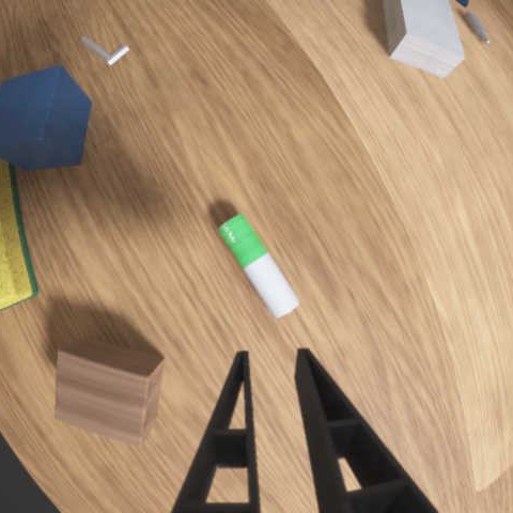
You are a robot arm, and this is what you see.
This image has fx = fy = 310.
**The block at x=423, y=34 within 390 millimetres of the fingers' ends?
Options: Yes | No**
Yes

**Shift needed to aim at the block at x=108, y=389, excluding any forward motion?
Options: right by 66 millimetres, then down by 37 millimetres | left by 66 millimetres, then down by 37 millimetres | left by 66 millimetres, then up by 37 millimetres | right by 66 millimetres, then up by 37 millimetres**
left by 66 millimetres, then down by 37 millimetres

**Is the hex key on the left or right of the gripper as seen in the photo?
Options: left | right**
left

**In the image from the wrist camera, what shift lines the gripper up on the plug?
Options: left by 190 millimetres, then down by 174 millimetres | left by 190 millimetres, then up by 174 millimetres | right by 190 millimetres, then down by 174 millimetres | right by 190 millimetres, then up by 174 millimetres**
right by 190 millimetres, then up by 174 millimetres

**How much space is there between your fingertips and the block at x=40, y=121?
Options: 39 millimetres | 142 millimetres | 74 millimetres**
142 millimetres

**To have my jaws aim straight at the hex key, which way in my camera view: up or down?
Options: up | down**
up

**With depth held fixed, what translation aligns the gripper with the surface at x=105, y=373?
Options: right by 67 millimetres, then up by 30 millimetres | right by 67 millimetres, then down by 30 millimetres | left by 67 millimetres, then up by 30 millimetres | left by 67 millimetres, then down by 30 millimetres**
left by 67 millimetres, then down by 30 millimetres

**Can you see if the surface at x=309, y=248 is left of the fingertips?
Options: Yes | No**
No

